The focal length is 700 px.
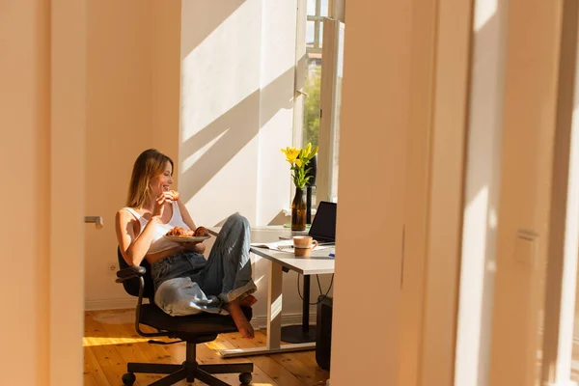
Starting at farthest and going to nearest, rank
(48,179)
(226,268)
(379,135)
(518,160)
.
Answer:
(226,268) > (379,135) > (518,160) > (48,179)

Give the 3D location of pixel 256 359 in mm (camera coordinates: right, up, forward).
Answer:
(-192, -959, 4004)

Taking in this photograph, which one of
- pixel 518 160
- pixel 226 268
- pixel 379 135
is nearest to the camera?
pixel 518 160

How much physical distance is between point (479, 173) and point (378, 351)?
634 mm

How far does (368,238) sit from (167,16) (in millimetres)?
3114

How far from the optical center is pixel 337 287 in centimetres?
231

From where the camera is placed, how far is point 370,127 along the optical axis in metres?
2.11

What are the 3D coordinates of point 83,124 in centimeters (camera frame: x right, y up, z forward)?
(-39, 13, 130)

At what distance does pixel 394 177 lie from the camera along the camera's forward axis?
197cm

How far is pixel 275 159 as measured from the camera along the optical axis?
479cm

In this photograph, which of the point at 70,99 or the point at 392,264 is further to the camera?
the point at 392,264

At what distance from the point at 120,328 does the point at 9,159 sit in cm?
349

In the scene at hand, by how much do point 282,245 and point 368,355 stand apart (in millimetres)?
1656

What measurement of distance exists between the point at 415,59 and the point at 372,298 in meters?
0.74

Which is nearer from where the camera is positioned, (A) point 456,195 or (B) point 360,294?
(A) point 456,195

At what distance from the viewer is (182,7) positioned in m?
4.44

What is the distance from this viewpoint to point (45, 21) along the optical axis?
1.25 metres

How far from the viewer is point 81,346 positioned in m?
1.30

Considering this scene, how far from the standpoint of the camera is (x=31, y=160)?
1.26 meters

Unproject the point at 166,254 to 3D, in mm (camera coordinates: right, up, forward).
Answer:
(-606, -302, 3422)

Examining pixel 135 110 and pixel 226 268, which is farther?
pixel 135 110

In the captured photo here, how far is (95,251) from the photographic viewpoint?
192 inches

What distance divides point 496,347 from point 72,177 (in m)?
1.15
